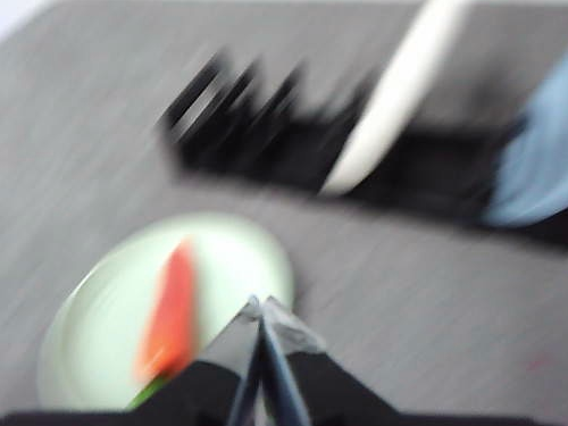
Estimate the distance from the camera to the green plate at <94, 328>. Give it in cm.
About 45.9 centimetres from the camera.
Quick one: the point at <180, 286> nearer the lens than the point at <443, 131>? (yes/no)
yes
Can you tell how far the point at <35, 243> is from the camera? Give it in cm.
About 54.8 centimetres.
Tell me whether the point at <172, 233> is closer to the camera than the point at <527, 188>. (yes/no)
no
closer to camera: the point at <550, 90> or the point at <252, 386>?
Pretty sure it's the point at <252, 386>.
Q: distance between the green plate at <94, 328> and the point at <180, 286>? Give it in cm.
I get 9.4 centimetres.
